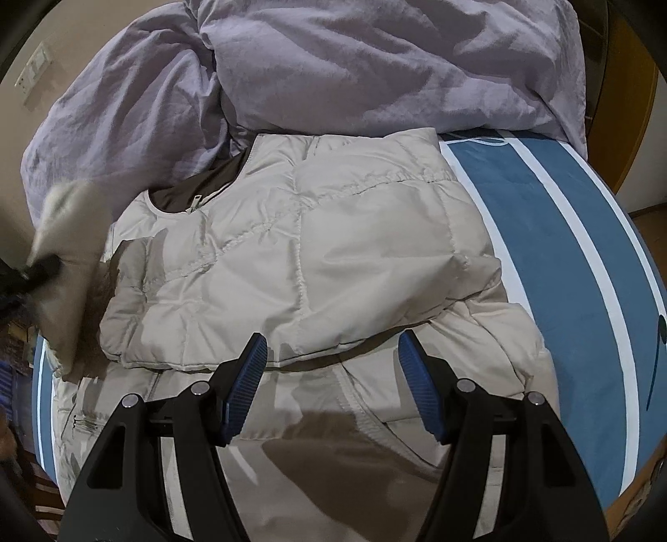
Question: How far back is point 317,123 relative to point 382,369, as seen by the camera in cm? Digits only.
Answer: 14.9

Question: Compute the norm of the vector from point 370,355 to point 382,369. Measure in cm. Digits only.
Answer: 1.0

Question: Looking at this photo, what's the depth of point 370,355 in cm? Digits only.
Answer: 13.5

Question: Which is at a greater distance from the camera, point 425,355 or point 168,206?
Answer: point 168,206

Question: Range to point 471,269 in cm? Digits only.
Answer: 12.9

Question: What's the depth to point 353,467 in cm? Digits only.
Answer: 9.9

